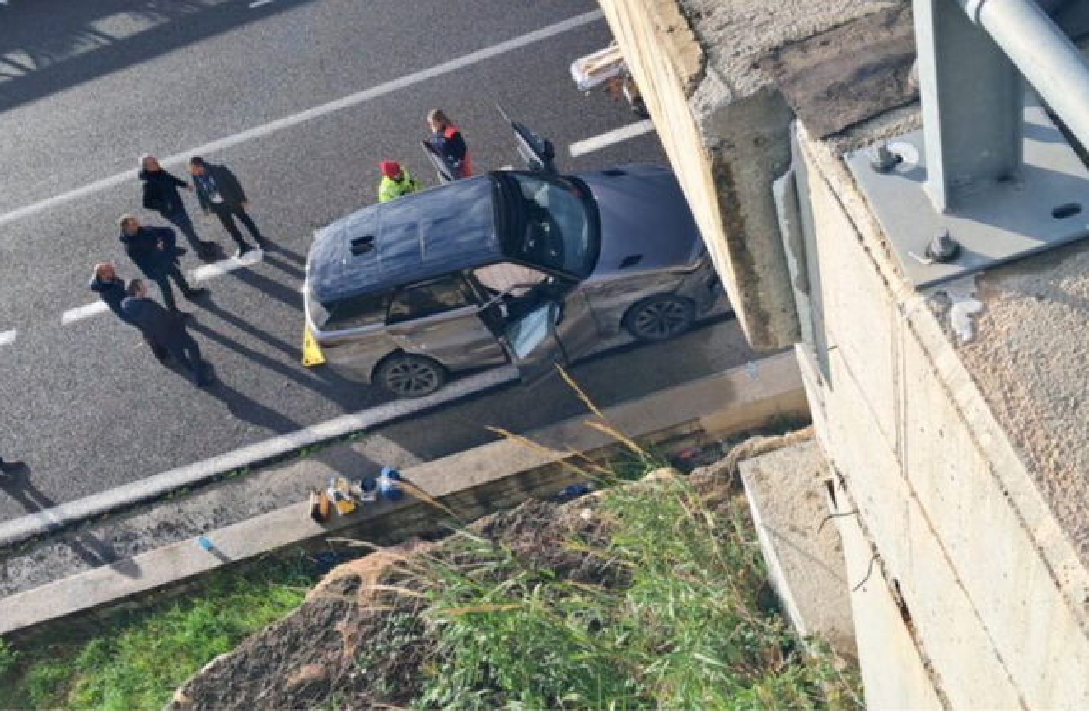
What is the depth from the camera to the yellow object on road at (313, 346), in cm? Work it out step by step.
Edge pixels: (305, 324), (315, 367)
Real size across the line of sight ≈ 36.1 cm
Size in the image = √((315 − 305)² + (367 − 324)²) = 44 px
Focal length ≈ 1140 px
Depth = focal length × real size ÷ size in the image = 1140 × 36.1 ÷ 44 = 935.3 cm
